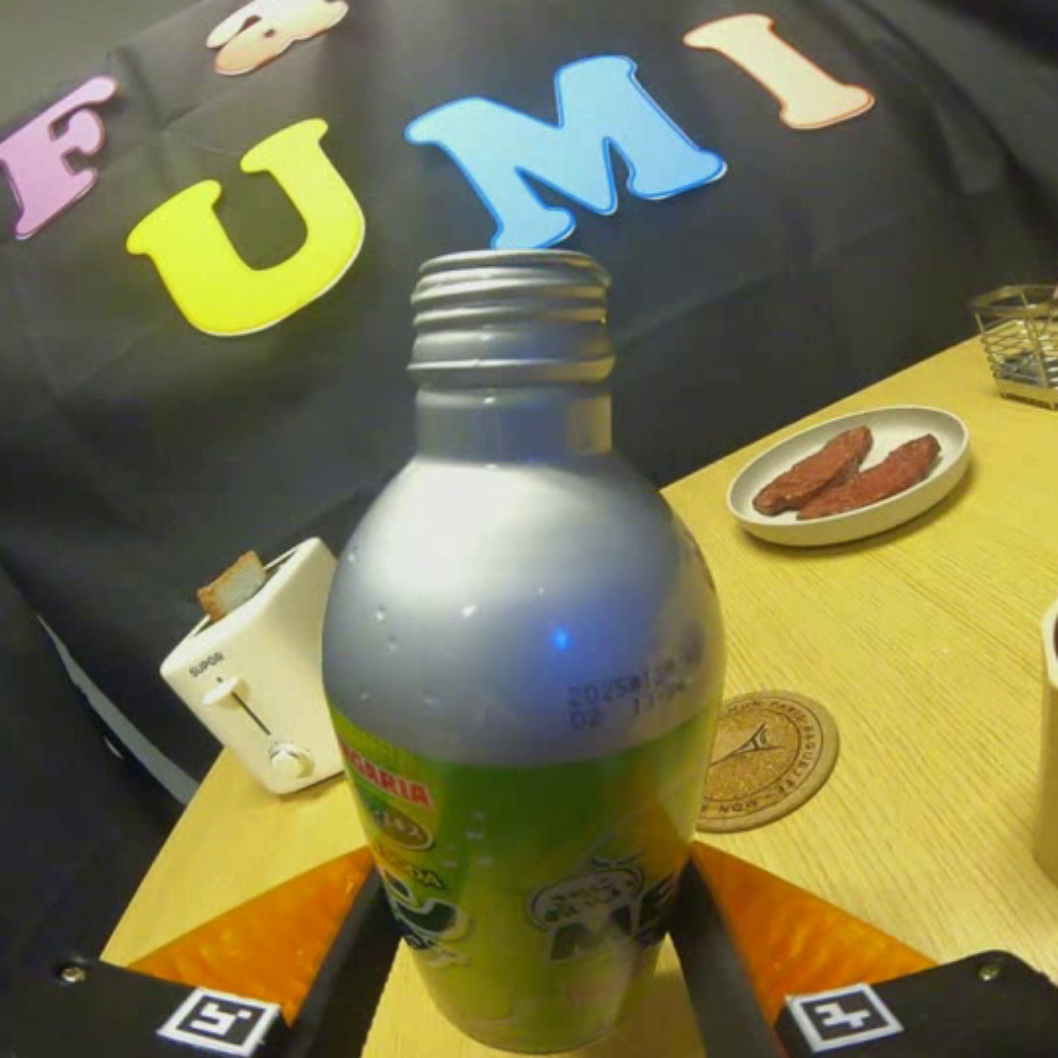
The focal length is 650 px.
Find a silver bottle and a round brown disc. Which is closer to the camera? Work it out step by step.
Silver bottle: at (522, 614), depth: about 8.0 cm
Round brown disc: at (776, 743), depth: about 29.9 cm
Comparison: 8.0 < 29.9
Closer to the camera: silver bottle
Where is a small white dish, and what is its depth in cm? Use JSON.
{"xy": [899, 421], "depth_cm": 50.6}
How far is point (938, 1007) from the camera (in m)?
0.061
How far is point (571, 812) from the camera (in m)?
0.087
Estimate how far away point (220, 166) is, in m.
0.594
